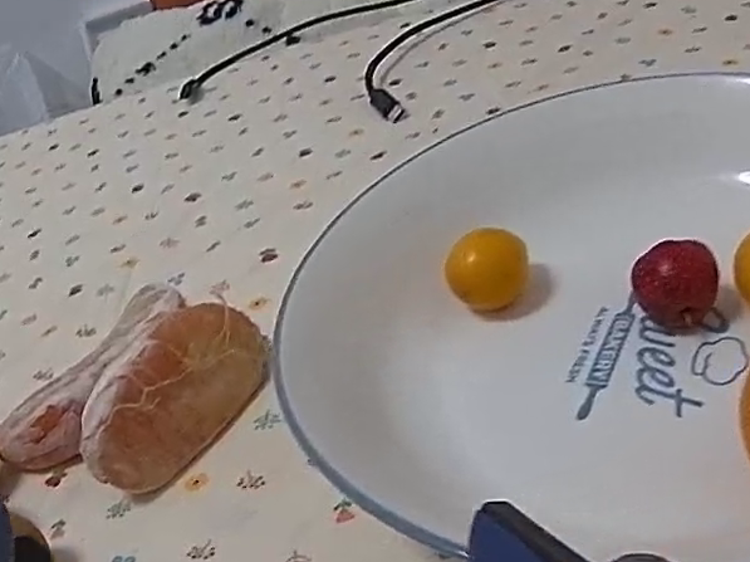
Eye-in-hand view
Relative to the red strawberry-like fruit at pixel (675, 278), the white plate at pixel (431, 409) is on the left in the image.
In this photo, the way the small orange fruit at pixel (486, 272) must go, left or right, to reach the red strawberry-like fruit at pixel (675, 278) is right.
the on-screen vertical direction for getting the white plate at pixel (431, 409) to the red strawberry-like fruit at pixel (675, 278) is up
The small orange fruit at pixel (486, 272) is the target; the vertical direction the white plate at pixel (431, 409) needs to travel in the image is up.
